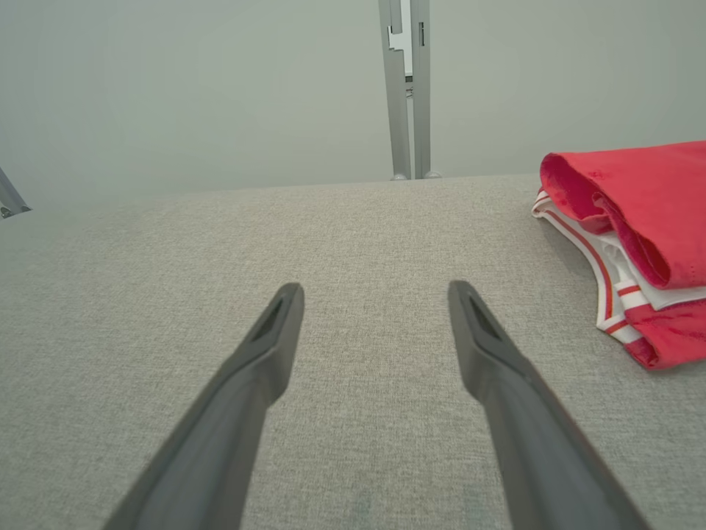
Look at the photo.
<question>Work out how far point 311,247 is from point 108,322. Report lengths in mm. A rough figure will do.</question>
<answer>168</answer>
<question>What's the distance to point 311,247 from the camera position? Report lengths in mm. A rough figure will do.</question>
<answer>320</answer>
<question>From where the camera stands, is point 138,187 or point 337,481 closer?</question>
<answer>point 337,481</answer>
<question>For this photo, is point 174,168 or point 108,322 closer to the camera?</question>
<answer>point 108,322</answer>
